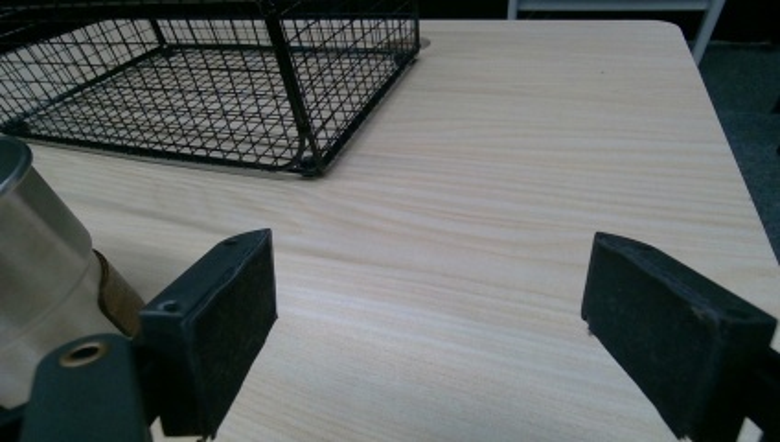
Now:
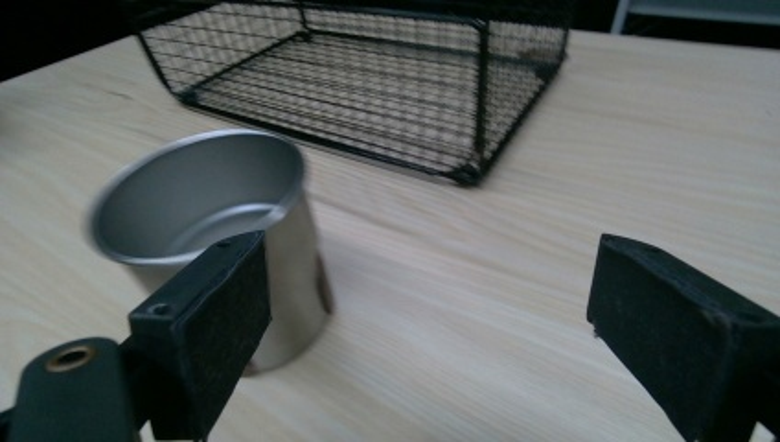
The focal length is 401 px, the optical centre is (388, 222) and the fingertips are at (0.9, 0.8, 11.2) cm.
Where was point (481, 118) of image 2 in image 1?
[296, 106]
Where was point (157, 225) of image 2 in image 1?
out of view
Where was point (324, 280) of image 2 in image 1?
[111, 304]
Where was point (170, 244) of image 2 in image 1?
out of view
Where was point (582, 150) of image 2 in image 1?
[432, 126]
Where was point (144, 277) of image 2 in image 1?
out of view
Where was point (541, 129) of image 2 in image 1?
[394, 112]
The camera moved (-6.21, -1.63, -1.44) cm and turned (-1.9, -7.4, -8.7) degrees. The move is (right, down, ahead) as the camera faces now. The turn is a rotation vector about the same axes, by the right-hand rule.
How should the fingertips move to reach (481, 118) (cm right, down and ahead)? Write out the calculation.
Same point in image 1: (296, 106)
Lens distortion: small
Corrected for the turn = (296, 106) rotated by (1.9, 7.4, 8.7) degrees = (368, 85)
Disparity in x = 368 − 481 = -113 px
Pixels from centre = 368 − 388 = -20 px
Depth = (focal length × move right − pixels from centre × move ahead) ÷ disparity = (401 × (-6.21) − (-20) × (-1.44)) ÷ (-113) = (-2490.21 − 28.8) ÷ (-113) = -2519.01 ÷ (-113) = 22.3 cm
Right of the camera = (x − centre x) × depth ÷ focal length = (481 − 388) × 22.3 ÷ 401 = 5.2 cm
Down from the camera = (y − centre y) × depth ÷ focal length = (118 − 222) × 22.3 ÷ 401 = -5.8 cm
Offset = (right, down, depth) − fingertips = (5.2, -5.8, 22.3) − (0.9, 0.8, 11.2) = (4.3, -6.6, 11.1) cm
Between the fingers? no
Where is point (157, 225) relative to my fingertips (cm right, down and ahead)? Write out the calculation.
Same point in image 1: out of view, so can't triangulate
Estimated depth ≈ 17.3 cm
Right of the camera = (x − centre x) × depth ÷ focal length = (157 − 388) × 17.3 ÷ 401 = -10.0 cm
Down from the camera = (y − centre y) × depth ÷ focal length = (225 − 222) × 17.3 ÷ 401 = 0.1 cm
Offset = (right, down, depth) − fingertips = (-10.0, 0.1, 17.3) − (0.9, 0.8, 11.2) = (-10.9, -0.7, 6.1) cm
Between the fingers? no
